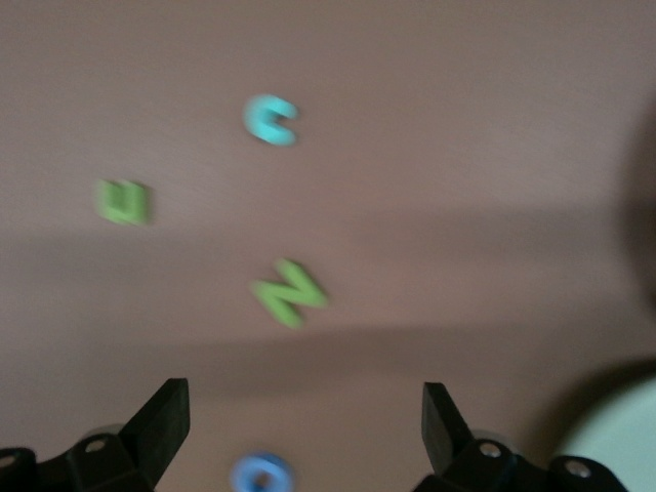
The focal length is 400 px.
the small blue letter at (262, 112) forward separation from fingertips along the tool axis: 0.07 metres.
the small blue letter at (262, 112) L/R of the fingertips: Left.
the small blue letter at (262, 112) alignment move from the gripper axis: Left 0.03 metres, up 0.14 metres.
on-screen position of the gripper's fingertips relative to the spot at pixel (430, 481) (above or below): Above.
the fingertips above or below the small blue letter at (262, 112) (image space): Below.
